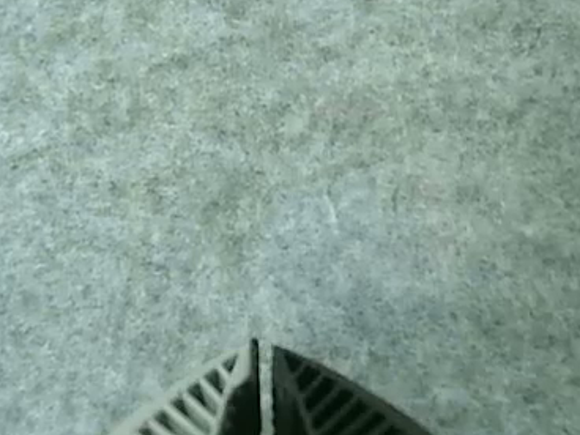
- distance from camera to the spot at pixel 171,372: 16.8 cm
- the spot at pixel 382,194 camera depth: 18.0 cm
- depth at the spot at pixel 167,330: 17.3 cm
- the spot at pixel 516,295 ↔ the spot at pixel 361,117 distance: 6.0 cm
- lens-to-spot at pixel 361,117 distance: 18.7 cm
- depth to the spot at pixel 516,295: 17.2 cm
